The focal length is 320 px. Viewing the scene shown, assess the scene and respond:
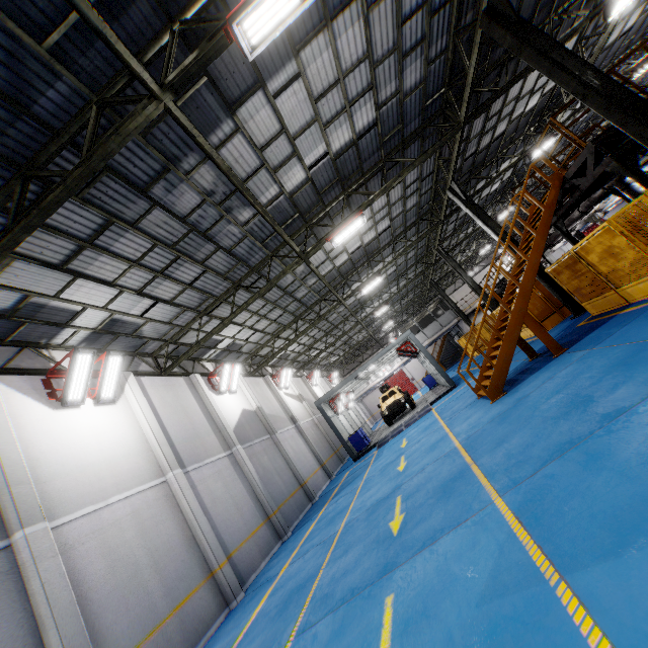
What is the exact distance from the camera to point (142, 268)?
9.59 metres

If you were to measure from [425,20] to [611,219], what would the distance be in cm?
716

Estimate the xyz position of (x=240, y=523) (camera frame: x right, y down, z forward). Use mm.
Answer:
(-2957, 7078, 11469)

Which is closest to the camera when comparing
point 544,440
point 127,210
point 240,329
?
point 544,440

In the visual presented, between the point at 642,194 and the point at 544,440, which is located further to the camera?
the point at 642,194

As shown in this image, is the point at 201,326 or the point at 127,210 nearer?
the point at 127,210

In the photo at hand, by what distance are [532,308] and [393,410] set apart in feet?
36.7

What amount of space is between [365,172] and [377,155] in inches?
28.7

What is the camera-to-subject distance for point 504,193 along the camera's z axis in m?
25.8

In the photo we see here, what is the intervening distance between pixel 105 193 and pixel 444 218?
16.9 metres

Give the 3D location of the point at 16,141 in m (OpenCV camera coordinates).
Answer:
(-5.36, -3.19, 5.65)

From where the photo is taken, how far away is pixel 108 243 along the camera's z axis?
8.34 m

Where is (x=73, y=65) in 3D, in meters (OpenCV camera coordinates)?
(-4.11, -4.25, 5.32)

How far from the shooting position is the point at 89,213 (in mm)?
7414

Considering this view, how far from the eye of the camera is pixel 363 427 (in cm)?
2814

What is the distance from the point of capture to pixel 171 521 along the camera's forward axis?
30.5ft

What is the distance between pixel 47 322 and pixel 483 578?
11.3 meters

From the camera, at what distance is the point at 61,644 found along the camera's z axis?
18.6 feet

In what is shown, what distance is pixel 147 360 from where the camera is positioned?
43.6ft

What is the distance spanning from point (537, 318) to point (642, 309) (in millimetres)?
7758

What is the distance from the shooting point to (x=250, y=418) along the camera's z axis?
56.1 feet

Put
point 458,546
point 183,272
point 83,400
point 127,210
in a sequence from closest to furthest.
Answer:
point 458,546, point 127,210, point 83,400, point 183,272
